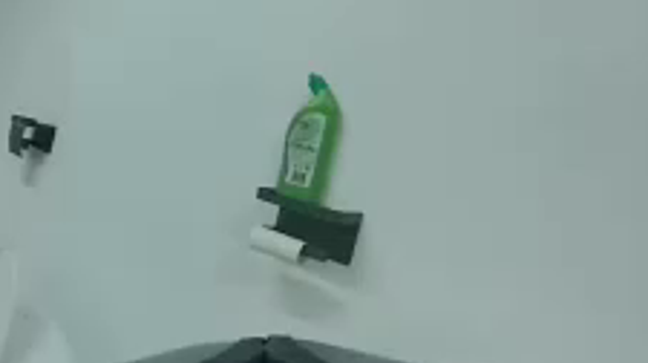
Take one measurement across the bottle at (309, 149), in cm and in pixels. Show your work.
Physical size ≈ 22.0 cm
Endpoints: (299, 199), (323, 81)
Size in the image = √((323 - 299)² + (199 - 81)²) = 120 px
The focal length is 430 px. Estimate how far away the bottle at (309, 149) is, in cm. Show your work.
Distance = focal length · physical size / size in the image = 430 · 22.0 / 120 = 78.8 cm
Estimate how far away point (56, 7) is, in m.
1.685
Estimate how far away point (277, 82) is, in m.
0.905
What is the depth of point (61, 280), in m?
1.235
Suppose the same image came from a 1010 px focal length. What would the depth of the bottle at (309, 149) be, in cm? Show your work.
Distance = focal length · physical size / size in the image = 1010 · 22.0 / 120 = 185.2 cm
